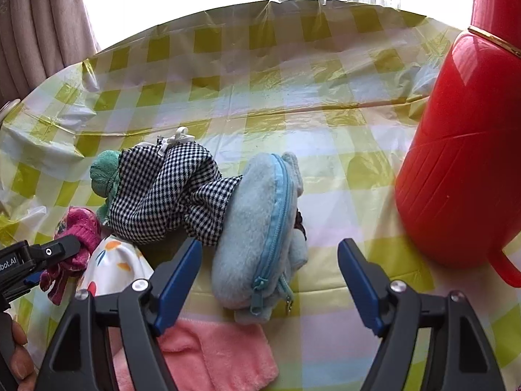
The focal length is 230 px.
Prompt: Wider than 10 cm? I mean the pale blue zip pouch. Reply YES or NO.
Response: NO

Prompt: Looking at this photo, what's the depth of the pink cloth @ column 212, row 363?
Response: around 10.4 cm

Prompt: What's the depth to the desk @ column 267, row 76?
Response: around 37.5 cm

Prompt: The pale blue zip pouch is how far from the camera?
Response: around 11.5 cm

